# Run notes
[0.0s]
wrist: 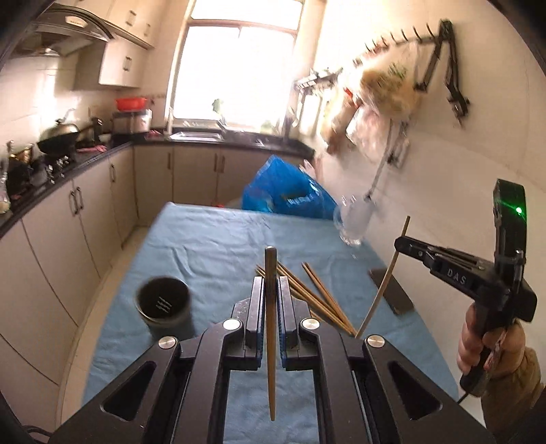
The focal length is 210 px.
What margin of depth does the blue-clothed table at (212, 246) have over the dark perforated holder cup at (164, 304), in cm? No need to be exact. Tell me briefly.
By about 23 centimetres.
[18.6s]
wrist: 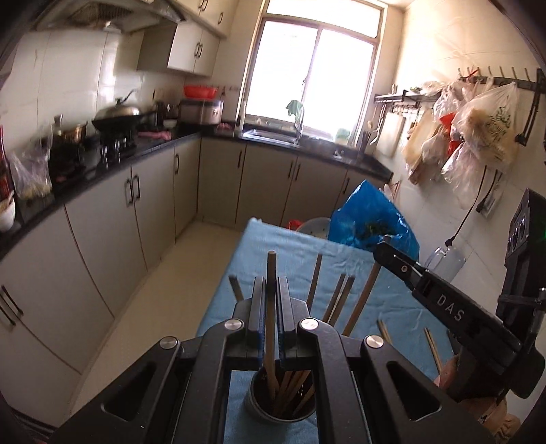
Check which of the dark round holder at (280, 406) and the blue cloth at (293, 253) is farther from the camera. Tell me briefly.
My answer is the blue cloth.
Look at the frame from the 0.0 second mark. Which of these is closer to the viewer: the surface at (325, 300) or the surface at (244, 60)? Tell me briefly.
Looks like the surface at (325, 300).
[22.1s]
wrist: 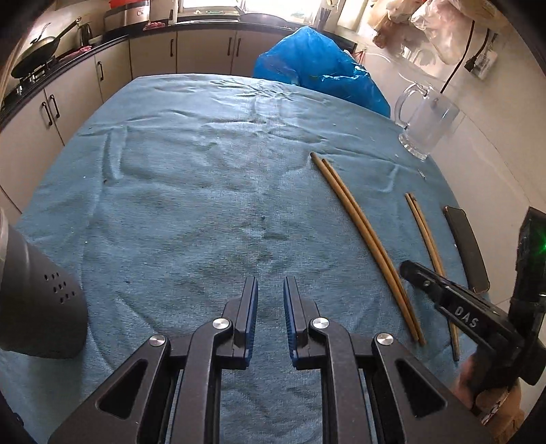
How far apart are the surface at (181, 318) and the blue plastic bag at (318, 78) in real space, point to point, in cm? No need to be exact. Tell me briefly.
Around 56 centimetres, point to point.
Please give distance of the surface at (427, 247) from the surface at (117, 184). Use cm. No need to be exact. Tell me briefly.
I'd say 36 centimetres.
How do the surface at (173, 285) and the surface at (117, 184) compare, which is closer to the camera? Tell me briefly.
That would be the surface at (173, 285).
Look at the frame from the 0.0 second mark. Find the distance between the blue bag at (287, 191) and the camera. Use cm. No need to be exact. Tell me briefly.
It's about 100 centimetres away.
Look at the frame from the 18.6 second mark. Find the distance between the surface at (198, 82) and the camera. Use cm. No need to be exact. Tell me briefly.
About 158 centimetres from the camera.
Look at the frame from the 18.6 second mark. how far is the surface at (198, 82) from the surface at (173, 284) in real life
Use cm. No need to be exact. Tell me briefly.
It's about 182 centimetres.
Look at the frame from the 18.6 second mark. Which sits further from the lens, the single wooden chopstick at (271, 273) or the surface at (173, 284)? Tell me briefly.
The surface at (173, 284) is the more distant one.
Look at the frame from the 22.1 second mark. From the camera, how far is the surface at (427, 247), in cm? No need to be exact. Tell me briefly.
Looks like 21 centimetres.
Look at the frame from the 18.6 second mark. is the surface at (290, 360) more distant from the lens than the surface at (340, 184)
nope
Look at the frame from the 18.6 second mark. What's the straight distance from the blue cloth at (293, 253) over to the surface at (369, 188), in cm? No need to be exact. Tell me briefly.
Looks like 49 centimetres.
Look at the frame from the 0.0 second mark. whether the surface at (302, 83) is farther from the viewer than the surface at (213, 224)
yep
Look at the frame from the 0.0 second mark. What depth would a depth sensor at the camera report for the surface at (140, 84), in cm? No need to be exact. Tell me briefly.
I'd estimate 138 centimetres.
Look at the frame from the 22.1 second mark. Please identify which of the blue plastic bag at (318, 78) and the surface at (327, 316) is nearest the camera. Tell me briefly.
the surface at (327, 316)
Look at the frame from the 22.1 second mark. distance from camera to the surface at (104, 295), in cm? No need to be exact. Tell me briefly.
12 centimetres.
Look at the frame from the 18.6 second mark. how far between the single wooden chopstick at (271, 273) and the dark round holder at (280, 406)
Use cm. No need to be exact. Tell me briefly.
~21 centimetres
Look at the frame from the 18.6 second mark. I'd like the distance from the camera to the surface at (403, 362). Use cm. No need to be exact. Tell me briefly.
It's 5 centimetres away.
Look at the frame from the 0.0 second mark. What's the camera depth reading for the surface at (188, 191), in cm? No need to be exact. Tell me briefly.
It's 157 centimetres away.
